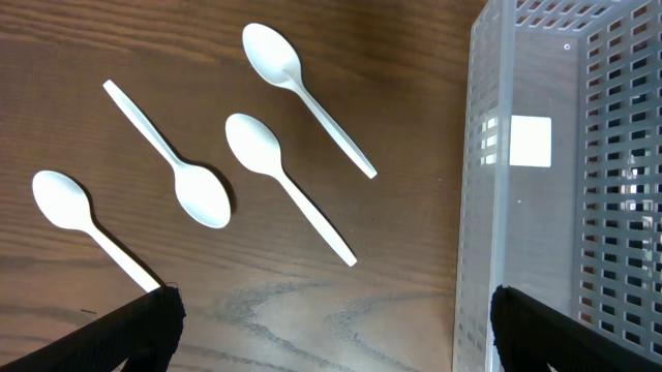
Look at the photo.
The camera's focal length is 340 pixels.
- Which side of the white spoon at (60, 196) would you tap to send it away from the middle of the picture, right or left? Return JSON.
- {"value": "right"}
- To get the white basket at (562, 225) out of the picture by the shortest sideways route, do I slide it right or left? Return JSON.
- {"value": "right"}
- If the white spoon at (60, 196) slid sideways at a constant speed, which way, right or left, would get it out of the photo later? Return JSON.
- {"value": "right"}
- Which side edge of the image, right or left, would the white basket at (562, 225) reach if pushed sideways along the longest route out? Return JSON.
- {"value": "left"}
